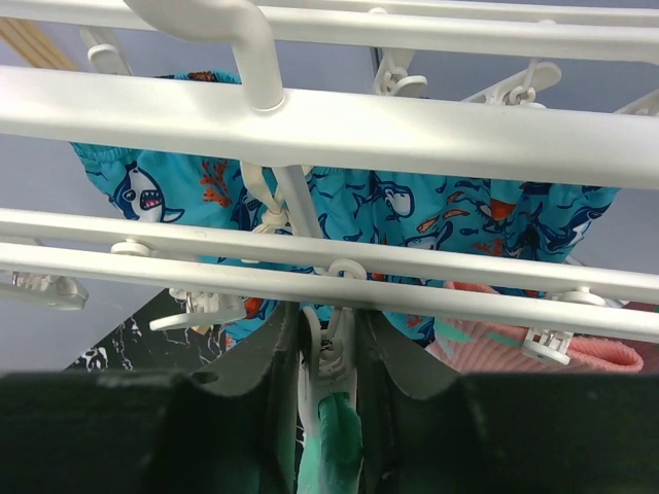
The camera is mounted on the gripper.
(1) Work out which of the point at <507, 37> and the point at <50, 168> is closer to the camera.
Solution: point at <507, 37>
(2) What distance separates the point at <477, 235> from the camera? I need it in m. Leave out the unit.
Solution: 0.335
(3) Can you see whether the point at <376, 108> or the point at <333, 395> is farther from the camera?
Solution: point at <333, 395>
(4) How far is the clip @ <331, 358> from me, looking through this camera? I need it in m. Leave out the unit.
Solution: 0.132
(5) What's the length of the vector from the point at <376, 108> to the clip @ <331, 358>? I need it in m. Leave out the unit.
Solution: 0.078
